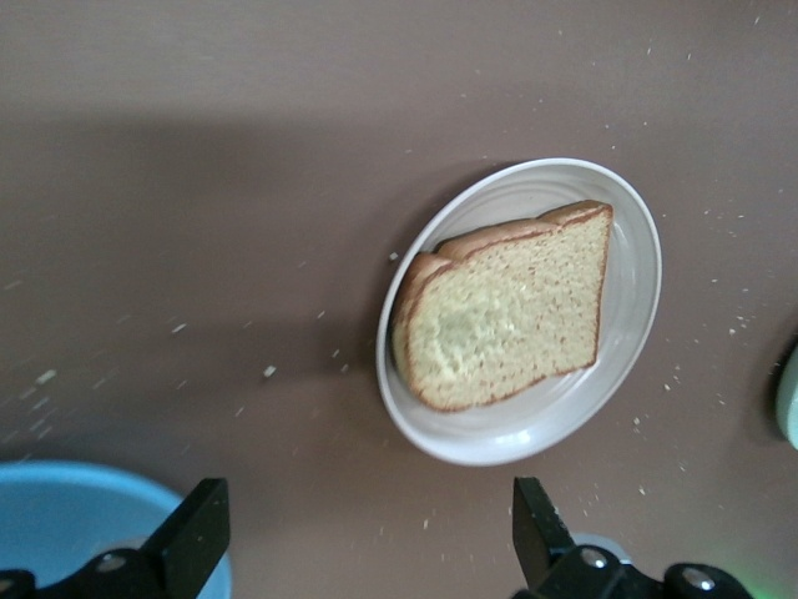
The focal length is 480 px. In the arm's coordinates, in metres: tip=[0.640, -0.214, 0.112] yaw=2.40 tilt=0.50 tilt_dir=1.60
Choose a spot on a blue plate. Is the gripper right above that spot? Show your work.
Blue plate: pixel (62, 525)
Spot straight below the gripper: (306, 334)
Gap right in the image: about -0.136 m
Gap up in the image: about -0.078 m
Image right, in the arm's axes = (cos(yaw), sin(yaw)) = (cos(2.40), sin(2.40)) = (-0.737, 0.675)
Image up, in the arm's axes = (-sin(yaw), cos(yaw)) = (-0.675, -0.737)
Move = gap right * image right + gap up * image up = -0.136 * (-0.737, 0.675) + (-0.078) * (-0.675, -0.737) = (0.153, -0.034) m
Target = tip + move = (0.640, -0.214) + (0.153, -0.034) = (0.793, -0.248) m
Length of the move = sqrt(0.153^2 + (-0.034)^2) = 0.157 m
Lined up (within 0.02 m)? 0.157 >= 0.02, so no
